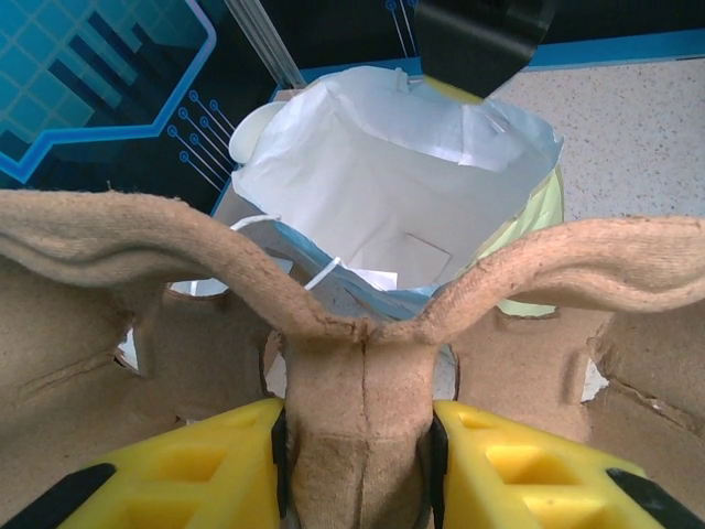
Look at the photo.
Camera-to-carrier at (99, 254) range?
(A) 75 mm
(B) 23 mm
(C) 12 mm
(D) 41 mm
(A) 75 mm
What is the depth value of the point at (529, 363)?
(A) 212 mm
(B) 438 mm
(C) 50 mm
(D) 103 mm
(D) 103 mm
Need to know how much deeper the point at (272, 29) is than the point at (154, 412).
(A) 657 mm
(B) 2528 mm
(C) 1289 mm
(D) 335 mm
(A) 657 mm
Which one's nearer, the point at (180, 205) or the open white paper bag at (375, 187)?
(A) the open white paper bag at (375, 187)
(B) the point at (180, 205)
(B) the point at (180, 205)
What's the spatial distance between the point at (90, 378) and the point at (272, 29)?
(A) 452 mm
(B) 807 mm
(B) 807 mm
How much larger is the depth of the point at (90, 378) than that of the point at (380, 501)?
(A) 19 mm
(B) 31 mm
(B) 31 mm
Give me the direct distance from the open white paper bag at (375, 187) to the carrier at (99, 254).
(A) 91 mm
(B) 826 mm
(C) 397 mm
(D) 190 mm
(C) 397 mm
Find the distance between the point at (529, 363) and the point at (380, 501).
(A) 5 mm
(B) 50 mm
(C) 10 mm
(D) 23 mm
(B) 50 mm
